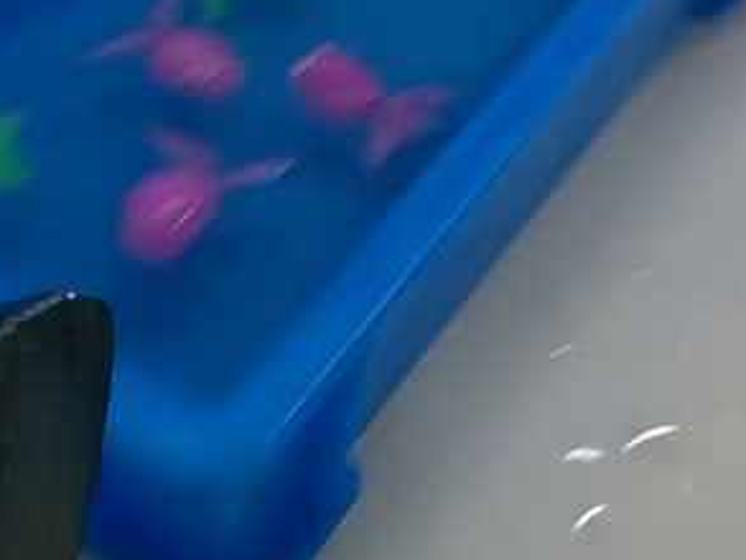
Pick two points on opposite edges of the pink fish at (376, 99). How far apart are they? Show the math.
Actual span ≈ 3.3 cm
Endpoints: (321, 46), (413, 134)
Span in pixels = √((413 − 321)² + (134 − 46)²) = 127 px
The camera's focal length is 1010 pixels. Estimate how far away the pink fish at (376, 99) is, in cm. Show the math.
Distance from the camera = focal length × actual span / span in pixels = 1010 × 3.3 / 127 = 26.2 cm
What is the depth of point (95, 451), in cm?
9.5
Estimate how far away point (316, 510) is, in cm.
19.0
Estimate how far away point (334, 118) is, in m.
0.25
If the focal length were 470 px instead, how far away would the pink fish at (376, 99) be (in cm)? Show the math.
Distance from the camera = focal length × actual span / span in pixels = 470 × 3.3 / 127 = 12.2 cm
